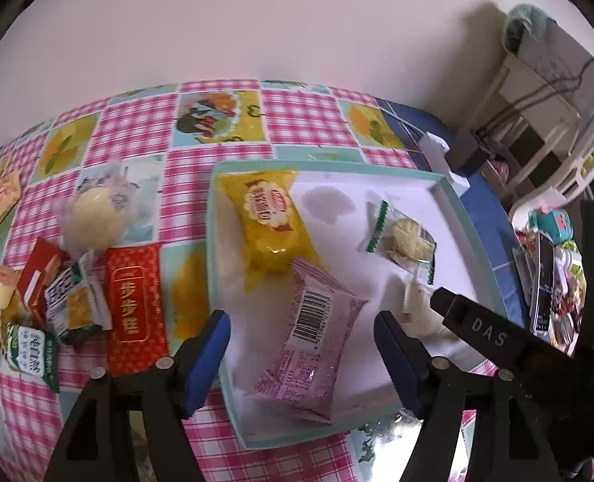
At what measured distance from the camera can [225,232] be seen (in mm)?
208

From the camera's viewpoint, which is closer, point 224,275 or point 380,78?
point 224,275

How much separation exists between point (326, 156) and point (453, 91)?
443 mm

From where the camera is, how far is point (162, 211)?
8.29 inches

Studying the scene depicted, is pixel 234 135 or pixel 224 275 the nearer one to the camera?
pixel 224 275

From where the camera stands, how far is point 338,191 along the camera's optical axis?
263 mm

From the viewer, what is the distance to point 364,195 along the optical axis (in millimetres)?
269

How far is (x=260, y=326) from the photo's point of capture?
17.7 centimetres

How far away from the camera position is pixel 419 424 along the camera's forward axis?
0.157m

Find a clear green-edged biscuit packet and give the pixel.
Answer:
(401,239)

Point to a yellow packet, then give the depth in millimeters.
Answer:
(269, 225), 170 millimeters

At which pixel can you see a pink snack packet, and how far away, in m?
[314,348], 0.140 m

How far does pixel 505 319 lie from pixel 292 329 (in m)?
0.120

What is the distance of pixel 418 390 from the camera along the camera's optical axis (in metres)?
0.062

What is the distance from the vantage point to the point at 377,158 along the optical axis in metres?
0.316

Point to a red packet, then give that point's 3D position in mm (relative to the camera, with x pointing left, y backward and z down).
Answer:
(135, 295), at (126, -159, 41)

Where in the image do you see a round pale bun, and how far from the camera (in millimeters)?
(90, 220), 153 millimeters

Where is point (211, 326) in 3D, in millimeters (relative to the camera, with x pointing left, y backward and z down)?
(37, -96, 36)

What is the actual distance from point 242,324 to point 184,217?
0.368ft

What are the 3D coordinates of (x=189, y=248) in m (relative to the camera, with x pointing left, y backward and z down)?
(0.093, -0.199, 0.006)

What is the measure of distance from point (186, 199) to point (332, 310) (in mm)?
170

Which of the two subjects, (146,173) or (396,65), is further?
(396,65)
